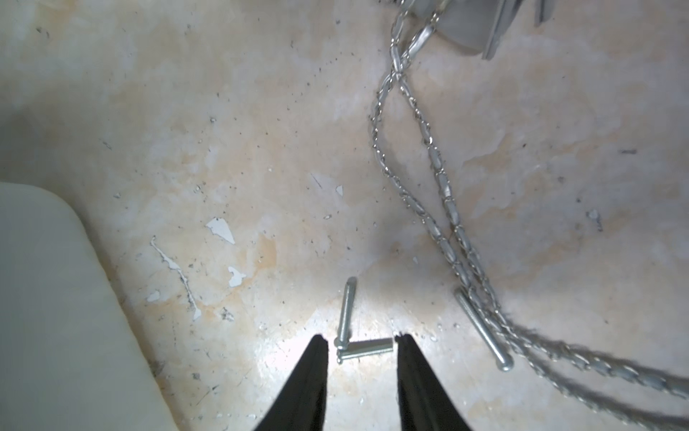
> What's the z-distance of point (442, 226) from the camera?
5.1 in
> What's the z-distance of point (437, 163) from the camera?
5.0 in
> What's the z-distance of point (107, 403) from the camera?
4.9 in
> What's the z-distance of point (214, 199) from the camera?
5.8 in
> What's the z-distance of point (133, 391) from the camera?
5.4 in
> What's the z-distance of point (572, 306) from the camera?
4.8 in
